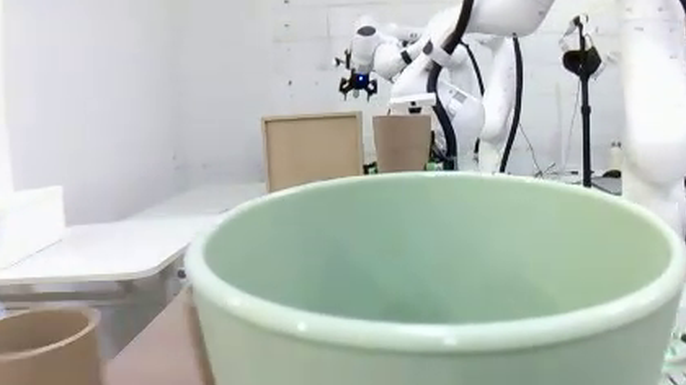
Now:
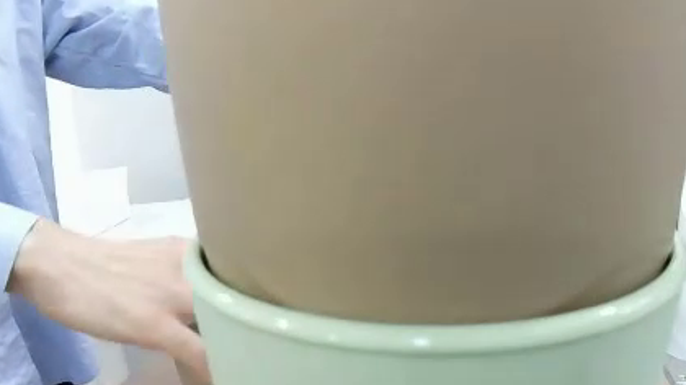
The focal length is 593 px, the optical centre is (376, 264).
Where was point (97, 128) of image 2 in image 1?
[27, 150]
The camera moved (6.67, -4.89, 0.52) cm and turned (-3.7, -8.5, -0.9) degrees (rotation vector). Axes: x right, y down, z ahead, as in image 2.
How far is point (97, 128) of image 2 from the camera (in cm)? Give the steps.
Same point in image 1: (27, 150)
Lens distortion: too large to triangulate
Estimated depth: about 192.8 cm
